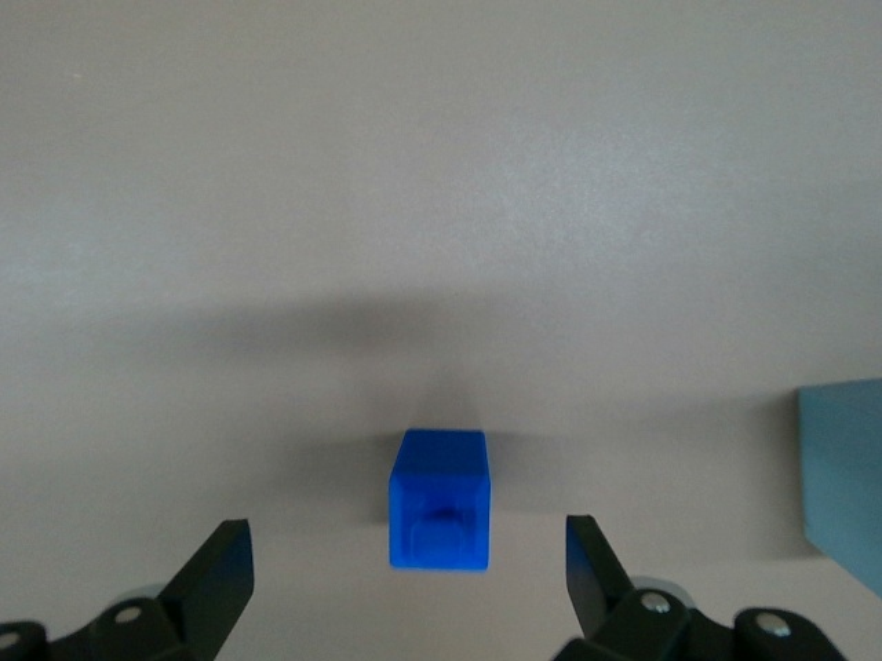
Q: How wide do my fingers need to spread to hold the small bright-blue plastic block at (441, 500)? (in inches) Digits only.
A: 1.8
